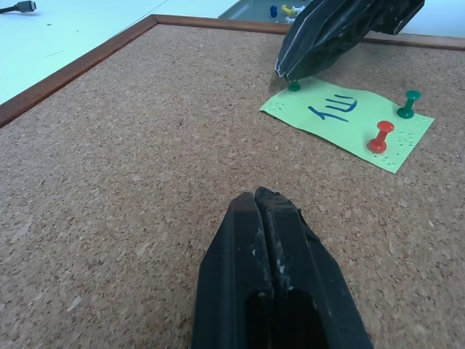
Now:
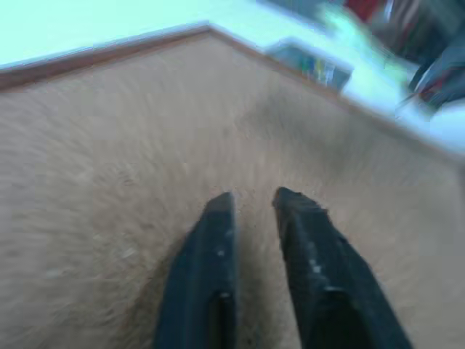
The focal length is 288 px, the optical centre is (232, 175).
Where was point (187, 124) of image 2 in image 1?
[136, 129]
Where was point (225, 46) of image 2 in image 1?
[175, 27]
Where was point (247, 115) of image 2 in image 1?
[204, 93]
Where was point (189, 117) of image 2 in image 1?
[139, 120]
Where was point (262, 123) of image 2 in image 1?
[223, 96]
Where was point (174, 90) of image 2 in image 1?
[121, 97]
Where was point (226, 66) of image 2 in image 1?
[177, 48]
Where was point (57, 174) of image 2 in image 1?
out of view
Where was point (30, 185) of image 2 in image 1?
out of view
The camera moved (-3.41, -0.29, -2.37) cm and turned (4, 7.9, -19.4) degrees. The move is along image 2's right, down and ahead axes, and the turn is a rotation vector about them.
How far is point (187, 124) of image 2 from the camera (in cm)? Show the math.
In image 1: (136, 129)
Lens distortion: small
With the camera's turn undone = (136, 129) rotated by (-4, -7.9, 19.4) degrees = (111, 110)
Parallax in x = 111 - 187 = -76 px
Pixels from centre = 111 - 232 = -121 px
Depth = (focal length · move right - pixels from centre · move ahead) / parallax = (288 · (-3.41) - (-121) · (-2.37)) / (-76) = (-982.08 - 286.77) / (-76) = -1268.85 / (-76) = 16.7 cm
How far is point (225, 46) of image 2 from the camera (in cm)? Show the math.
In image 1: (175, 27)
Lens distortion: small
With the camera's turn undone = (175, 27) rotated by (-4, -7.9, 19.4) degrees = (185, 31)
Parallax in x = 185 - 225 = -40 px
Pixels from centre = 185 - 232 = -47 px
Depth = (focal length · move right - pixels from centre · move ahead) / parallax = (288 · (-3.41) - (-47) · (-2.37)) / (-40) = (-982.08 - 111.39) / (-40) = -1093.47 / (-40) = 27.3 cm
